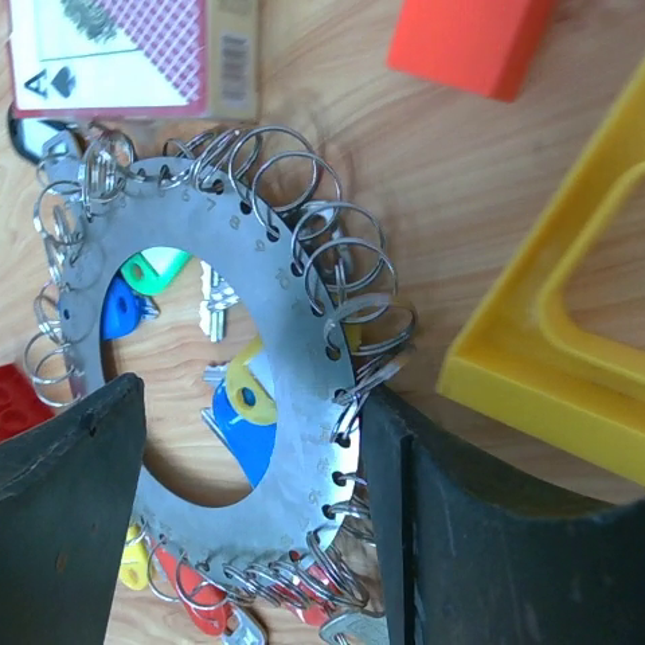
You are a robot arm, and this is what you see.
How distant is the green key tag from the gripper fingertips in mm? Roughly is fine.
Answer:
61
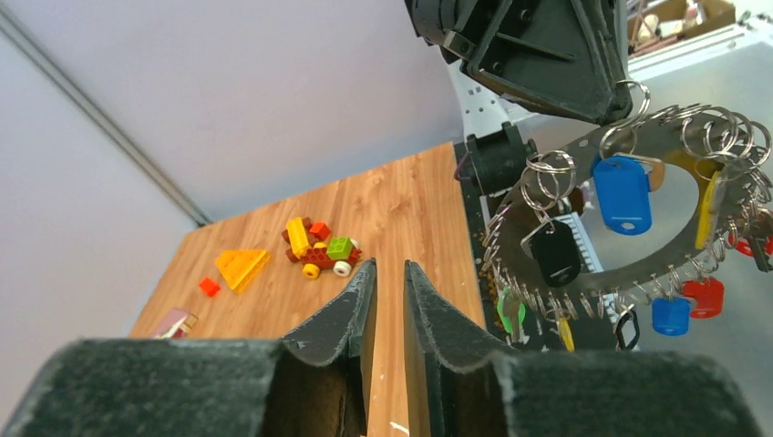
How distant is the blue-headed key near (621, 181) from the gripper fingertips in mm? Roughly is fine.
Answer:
115
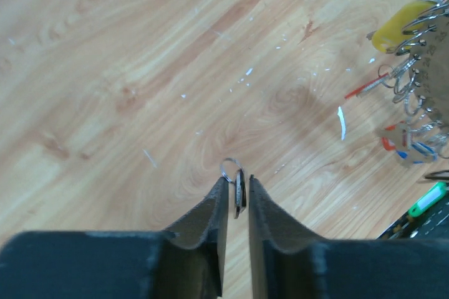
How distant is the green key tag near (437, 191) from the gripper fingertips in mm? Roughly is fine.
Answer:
241
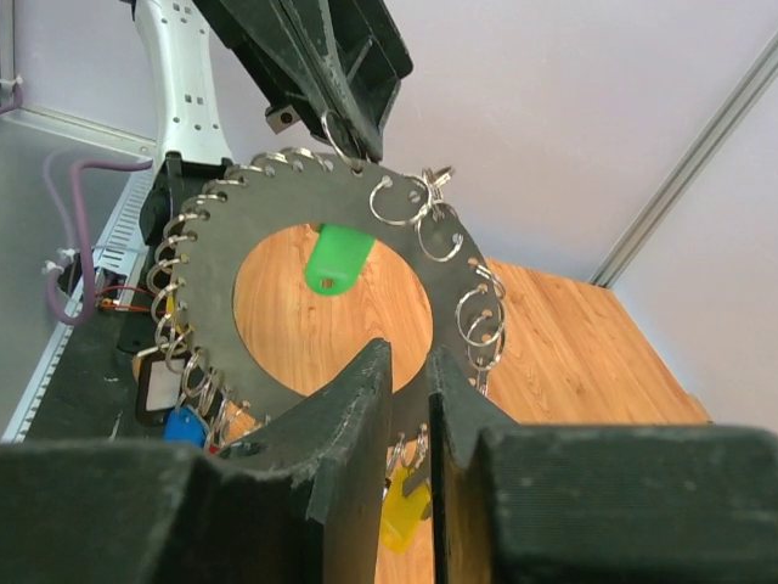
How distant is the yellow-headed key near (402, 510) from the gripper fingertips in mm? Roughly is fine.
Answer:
131
